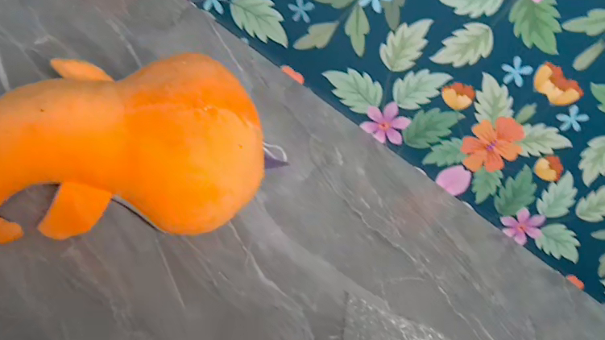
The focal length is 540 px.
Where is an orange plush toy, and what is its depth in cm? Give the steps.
Pixel: (155, 138)
Endpoints: (67, 60), (76, 234)
Apparent size = √((76 − 67)² + (234 − 60)²) = 174 px
Real size ≈ 11.7 cm
Depth = focal length × real size ÷ apparent size = 540 × 11.7 ÷ 174 = 36.3 cm
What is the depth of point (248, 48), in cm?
62.0
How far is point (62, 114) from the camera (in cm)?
32.7
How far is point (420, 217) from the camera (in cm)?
62.0
